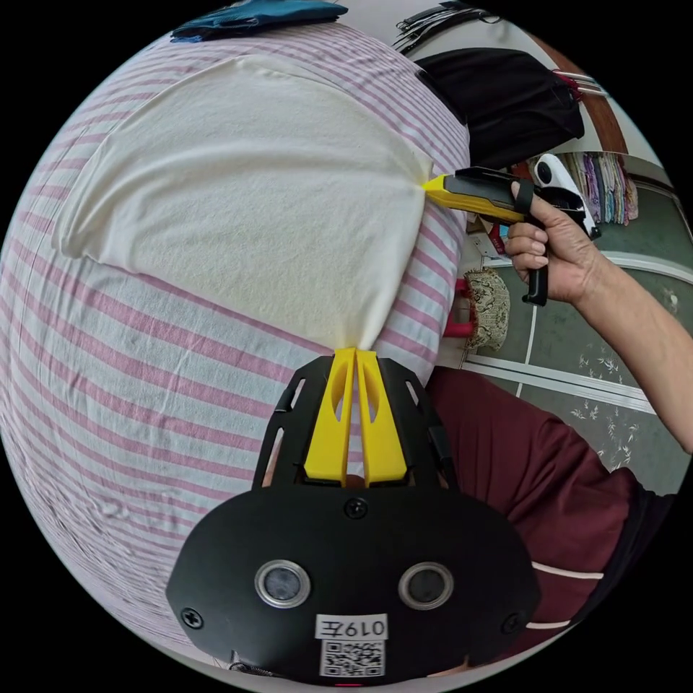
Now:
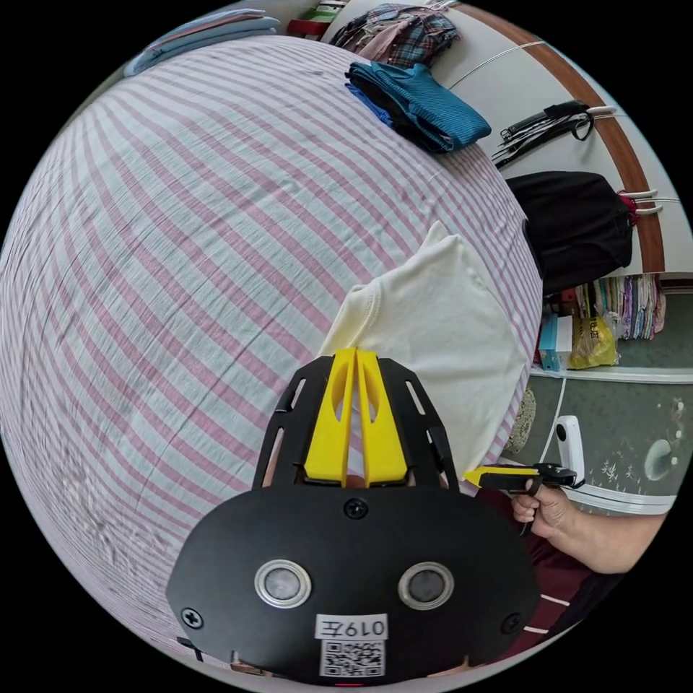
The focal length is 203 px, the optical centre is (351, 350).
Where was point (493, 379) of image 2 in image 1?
[356, 172]
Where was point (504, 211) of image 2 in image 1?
[375, 55]
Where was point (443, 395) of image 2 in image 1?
[218, 192]
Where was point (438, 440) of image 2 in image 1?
on the gripper
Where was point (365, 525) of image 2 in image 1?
on the gripper
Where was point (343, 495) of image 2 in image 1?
on the gripper
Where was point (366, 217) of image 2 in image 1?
out of view
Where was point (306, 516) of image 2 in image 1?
on the gripper
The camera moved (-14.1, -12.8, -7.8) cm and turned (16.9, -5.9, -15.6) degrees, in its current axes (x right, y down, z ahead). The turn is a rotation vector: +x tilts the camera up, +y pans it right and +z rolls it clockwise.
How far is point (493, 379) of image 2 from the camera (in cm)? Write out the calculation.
Match in image 1: (356, 172)
Lens distortion: too large to triangulate
Depth by eye ~ 23.2 cm
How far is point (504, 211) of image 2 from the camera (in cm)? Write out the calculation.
Match in image 1: (375, 55)
Lens distortion: too large to triangulate
Depth by eye ~ 29.1 cm
